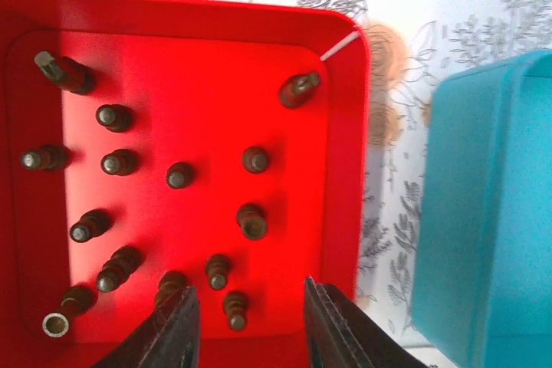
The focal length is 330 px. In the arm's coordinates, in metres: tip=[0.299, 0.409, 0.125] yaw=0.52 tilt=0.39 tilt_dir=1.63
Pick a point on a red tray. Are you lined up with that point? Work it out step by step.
Red tray: pixel (193, 61)
Going straight down, the gripper lands at: (230, 225)
Gap right in the picture ≈ -0.021 m
Gap up in the picture ≈ 0.097 m
Picture right, in the arm's axes = (cos(yaw), sin(yaw)) = (cos(0.52), sin(0.52)) = (0.868, 0.497)
Picture up, in the arm's axes = (-sin(yaw), cos(yaw)) = (-0.497, 0.868)
Move = gap right · picture right + gap up · picture up = -0.021 · (0.868, 0.497) + 0.097 · (-0.497, 0.868) = (-0.066, 0.074) m
Goal = tip + move = (0.299, 0.409) + (-0.066, 0.074) = (0.233, 0.483) m
Distance to move = √((-0.066)² + 0.074²) = 0.099 m
Lined up (within 0.02 m)? 0.099 ≥ 0.02, so no
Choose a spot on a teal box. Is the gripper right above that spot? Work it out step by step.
Teal box: pixel (505, 264)
Going straight down, the gripper lands at: (230, 225)
Gap right in the picture ≈ 0.194 m
Gap up in the picture ≈ -0.036 m
Picture right, in the arm's axes = (cos(yaw), sin(yaw)) = (cos(0.52), sin(0.52)) = (0.868, 0.497)
Picture up, in the arm's axes = (-sin(yaw), cos(yaw)) = (-0.497, 0.868)
Move = gap right · picture right + gap up · picture up = 0.194 · (0.868, 0.497) + (-0.036) · (-0.497, 0.868) = (0.186, 0.065) m
Goal = tip + move = (0.299, 0.409) + (0.186, 0.065) = (0.485, 0.474) m
Distance to move = √(0.186² + 0.065²) = 0.197 m
Lined up (within 0.02 m)? 0.197 ≥ 0.02, so no
